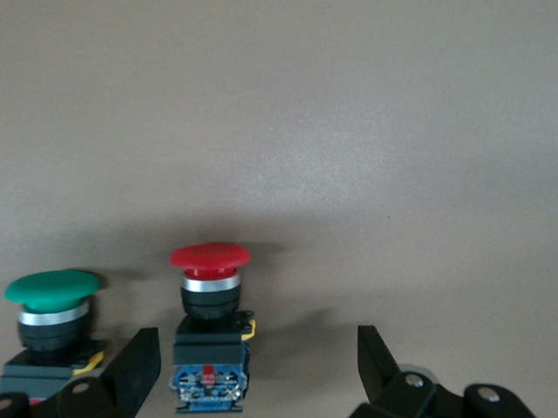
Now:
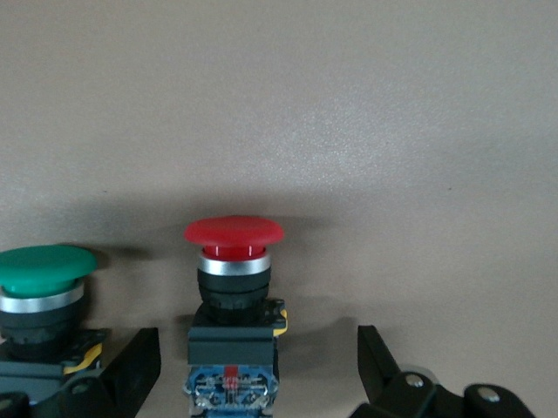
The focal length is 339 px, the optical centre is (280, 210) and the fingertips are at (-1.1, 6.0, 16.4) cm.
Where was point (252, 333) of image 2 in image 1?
[225, 338]
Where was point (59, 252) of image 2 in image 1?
[68, 275]
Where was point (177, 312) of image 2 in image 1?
[166, 323]
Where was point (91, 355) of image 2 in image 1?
[95, 360]
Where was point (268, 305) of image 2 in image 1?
[240, 316]
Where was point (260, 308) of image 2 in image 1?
[232, 318]
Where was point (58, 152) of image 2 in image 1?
[68, 194]
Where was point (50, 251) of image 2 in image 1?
[61, 275]
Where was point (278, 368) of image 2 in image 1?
[249, 368]
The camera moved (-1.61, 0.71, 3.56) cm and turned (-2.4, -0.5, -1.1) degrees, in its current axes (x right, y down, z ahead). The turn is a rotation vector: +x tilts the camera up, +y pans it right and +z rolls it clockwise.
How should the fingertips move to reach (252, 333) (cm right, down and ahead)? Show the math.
Match in image 1: (225, 338)
Lens distortion: small
Corrected for the turn = (225, 338) rotated by (2.4, 0.5, 1.1) degrees = (227, 321)
Shift in x = 227 - 252 = -25 px
Pixels from centre = 227 - 280 = -53 px
Depth = (focal length * move right - pixels from centre * move ahead) / shift = (339 * (-1.61) - (-53) * 3.56) / (-25) = (-545.79 - (-188.68)) / (-25) = -357.11 / (-25) = 14.3 cm
Right of the camera = (x - centre x) * depth / focal length = (252 - 280) * 14.3 / 339 = -1.2 cm
Down from the camera = (y - centre y) * depth / focal length = (333 - 210) * 14.3 / 339 = 5.2 cm
From the fingertips = (right, down, depth) - fingertips = (-1.2, 5.2, 14.3) - (-1.1, 6.0, 16.4) = (-0.1, -0.8, -2.1) cm
Between the fingers? yes
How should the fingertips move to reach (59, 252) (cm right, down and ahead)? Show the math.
Match in image 1: (68, 275)
Lens distortion: small
Corrected for the turn = (68, 275) rotated by (2.4, 0.5, 1.1) degrees = (72, 256)
Shift in x = 72 - 59 = 13 px
Pixels from centre = 72 - 280 = -208 px
Depth = (focal length * move right - pixels from centre * move ahead) / shift = (339 * (-1.61) - (-208) * 3.56) / 13 = (-545.79 - (-740.48)) / 13 = 194.69 / 13 = 15.0 cm
Right of the camera ~ -10.0 cm
Down from the camera ~ 1.9 cm
From the fingertips = (right, down, depth) - fingertips = (-10.0, 1.9, 15.0) - (-1.1, 6.0, 16.4) = (-8.9, -4.1, -1.4) cm
Between the fingers? no
